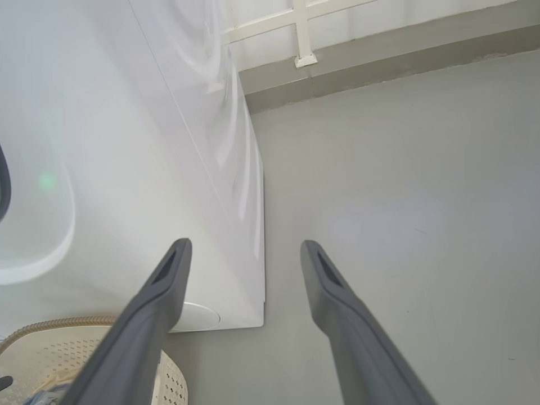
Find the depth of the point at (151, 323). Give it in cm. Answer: The camera is 6.6 cm from the point at (151, 323).
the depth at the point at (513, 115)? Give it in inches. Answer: It's roughly 25.6 in from the lens.
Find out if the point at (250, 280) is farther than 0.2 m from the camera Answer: yes
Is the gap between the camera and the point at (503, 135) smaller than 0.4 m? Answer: no
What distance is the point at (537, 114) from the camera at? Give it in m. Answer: Its depth is about 0.636 m.
